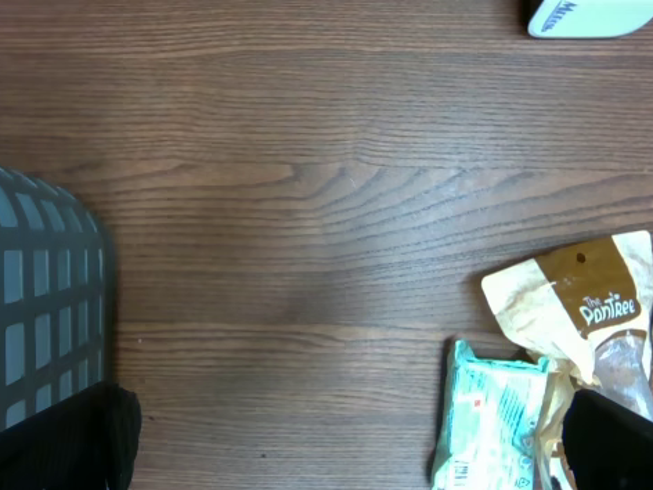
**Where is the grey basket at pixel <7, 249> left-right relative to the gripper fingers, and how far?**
15.0 centimeters to the left.

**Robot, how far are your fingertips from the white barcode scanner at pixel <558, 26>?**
~34.3 centimeters.

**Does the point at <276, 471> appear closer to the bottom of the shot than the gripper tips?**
Yes.

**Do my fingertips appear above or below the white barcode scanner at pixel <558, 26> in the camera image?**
Below.

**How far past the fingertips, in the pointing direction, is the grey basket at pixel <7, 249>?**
~10.6 centimeters.

